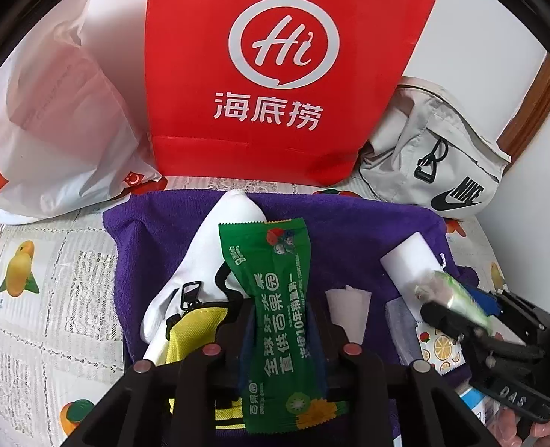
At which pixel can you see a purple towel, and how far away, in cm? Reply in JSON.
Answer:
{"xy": [341, 231], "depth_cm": 23.3}

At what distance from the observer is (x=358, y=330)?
0.161 meters

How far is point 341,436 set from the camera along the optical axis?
0.114m

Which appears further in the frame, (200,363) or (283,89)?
(283,89)

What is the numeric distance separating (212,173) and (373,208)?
0.587ft

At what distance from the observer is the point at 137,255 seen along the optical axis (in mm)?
145

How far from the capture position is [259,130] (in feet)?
0.676

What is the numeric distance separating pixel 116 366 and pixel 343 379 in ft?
0.529

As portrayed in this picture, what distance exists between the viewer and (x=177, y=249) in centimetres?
18.0

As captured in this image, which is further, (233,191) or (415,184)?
(415,184)

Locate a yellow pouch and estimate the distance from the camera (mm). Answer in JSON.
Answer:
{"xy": [195, 325], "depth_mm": 100}

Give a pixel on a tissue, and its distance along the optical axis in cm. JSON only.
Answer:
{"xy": [349, 313], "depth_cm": 16.9}

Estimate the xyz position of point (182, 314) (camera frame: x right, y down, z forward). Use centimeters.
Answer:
(-5.0, 4.7, 10.8)

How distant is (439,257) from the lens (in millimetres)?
229

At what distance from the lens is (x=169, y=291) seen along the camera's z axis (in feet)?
0.434

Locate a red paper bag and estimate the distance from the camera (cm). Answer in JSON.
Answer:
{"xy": [285, 80], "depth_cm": 16.7}

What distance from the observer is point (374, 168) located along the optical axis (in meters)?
0.298

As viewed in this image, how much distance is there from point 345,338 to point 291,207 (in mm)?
142

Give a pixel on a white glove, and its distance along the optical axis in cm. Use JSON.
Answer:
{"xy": [204, 252], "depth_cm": 13.8}

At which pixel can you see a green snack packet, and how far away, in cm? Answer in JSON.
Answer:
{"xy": [274, 287], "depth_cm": 12.2}

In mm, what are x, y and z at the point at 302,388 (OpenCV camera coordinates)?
(13, 79, 90)

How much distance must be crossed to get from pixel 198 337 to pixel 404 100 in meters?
0.306

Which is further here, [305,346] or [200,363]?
[305,346]
